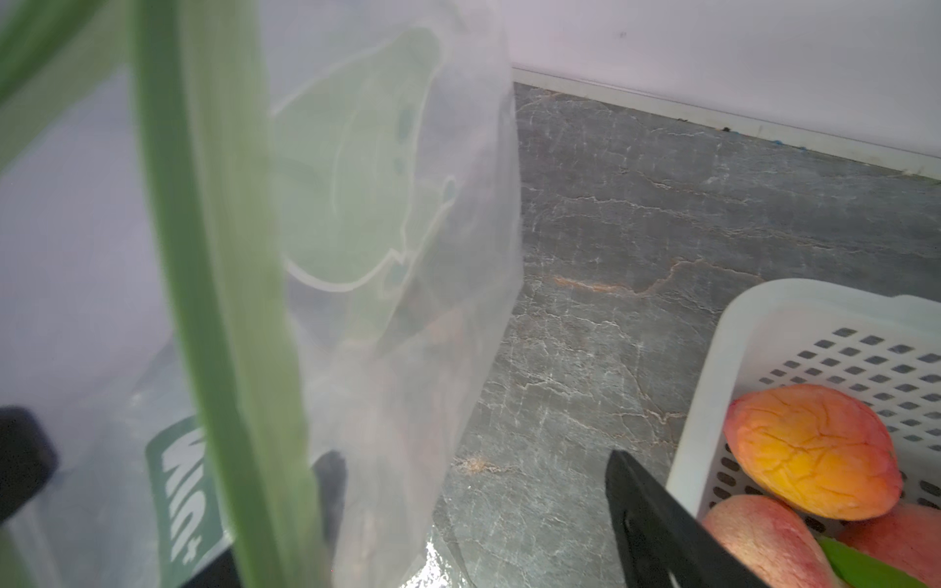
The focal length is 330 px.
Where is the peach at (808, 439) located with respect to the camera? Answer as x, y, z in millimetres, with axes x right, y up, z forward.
[177, -76, 173]

